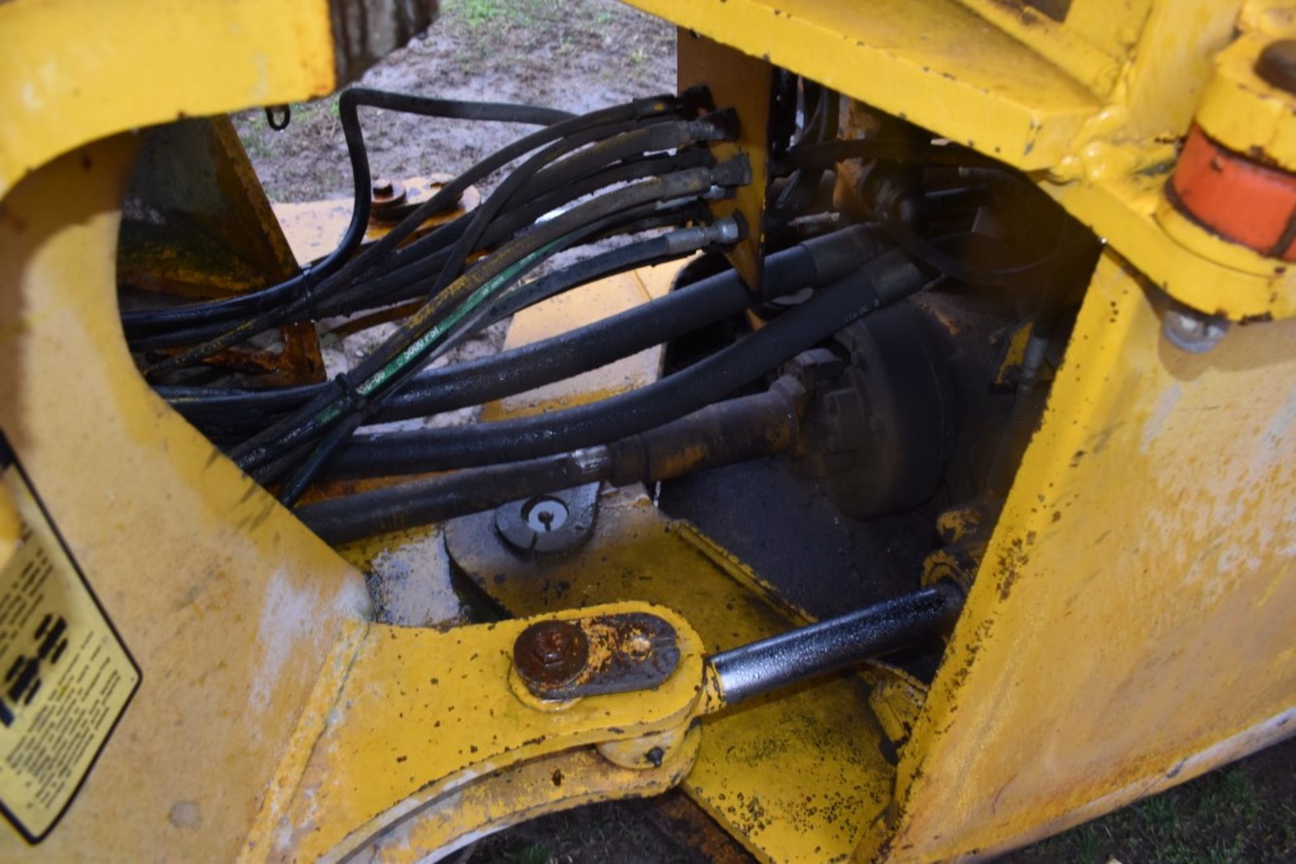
Verify: width of the metal cylinder rod at column 835, row 643 > 0.02 m? Answer yes or no.
=> Yes.
What's the spatial distance between the hydraulic hose at column 559, row 350 and the metal cylinder rod at column 835, row 643, in meters?
=> 0.41 m.
